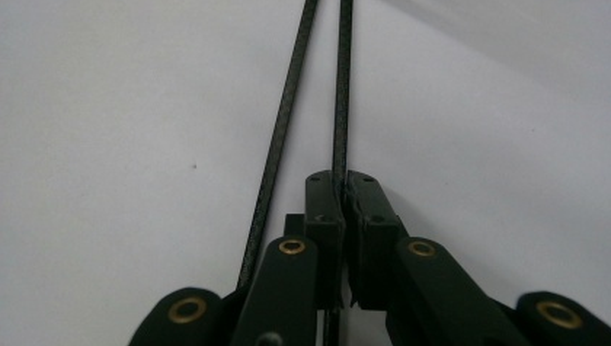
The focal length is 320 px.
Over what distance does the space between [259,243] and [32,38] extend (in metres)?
0.14

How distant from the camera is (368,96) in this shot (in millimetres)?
126

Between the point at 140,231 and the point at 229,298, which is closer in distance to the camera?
the point at 229,298

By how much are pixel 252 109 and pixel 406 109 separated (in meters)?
0.06

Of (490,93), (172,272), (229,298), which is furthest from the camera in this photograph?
(490,93)

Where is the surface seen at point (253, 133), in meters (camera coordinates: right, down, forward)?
(-0.019, -0.015, 0.120)

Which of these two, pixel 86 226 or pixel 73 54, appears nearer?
pixel 86 226

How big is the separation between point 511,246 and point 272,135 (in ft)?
0.30

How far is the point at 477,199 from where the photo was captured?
11.2cm

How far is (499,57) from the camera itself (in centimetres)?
12.9

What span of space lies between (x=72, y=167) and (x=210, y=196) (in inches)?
2.11

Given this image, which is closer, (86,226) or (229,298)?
(229,298)

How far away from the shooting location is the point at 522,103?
4.82 inches

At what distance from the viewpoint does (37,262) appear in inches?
4.14

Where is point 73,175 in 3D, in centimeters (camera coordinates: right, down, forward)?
(-8.5, 0.1, 11.5)

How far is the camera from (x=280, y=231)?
0.309 ft

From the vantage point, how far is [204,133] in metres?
0.12

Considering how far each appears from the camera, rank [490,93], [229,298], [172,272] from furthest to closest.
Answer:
1. [490,93]
2. [172,272]
3. [229,298]

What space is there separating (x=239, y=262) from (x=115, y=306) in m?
0.04

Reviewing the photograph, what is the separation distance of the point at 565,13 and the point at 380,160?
0.11m

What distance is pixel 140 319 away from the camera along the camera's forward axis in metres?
0.10

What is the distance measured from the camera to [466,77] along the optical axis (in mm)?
126

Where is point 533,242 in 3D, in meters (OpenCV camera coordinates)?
(0.078, 0.024, 0.107)
